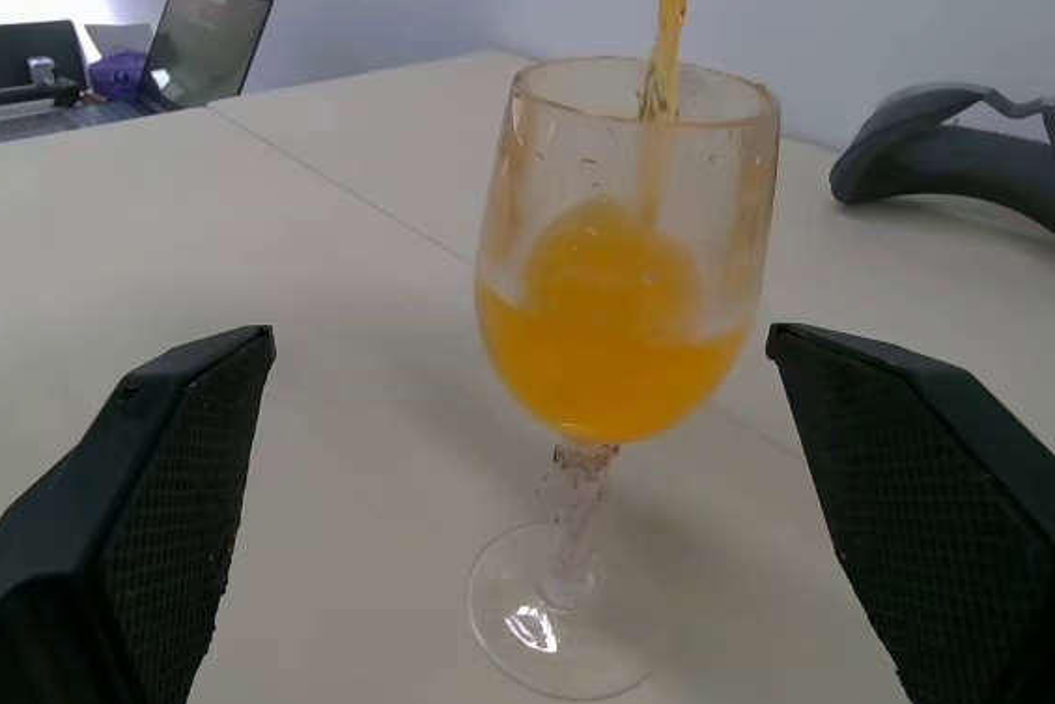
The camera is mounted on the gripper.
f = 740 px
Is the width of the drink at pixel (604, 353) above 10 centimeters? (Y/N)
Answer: N
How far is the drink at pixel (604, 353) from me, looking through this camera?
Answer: approximately 16 centimeters
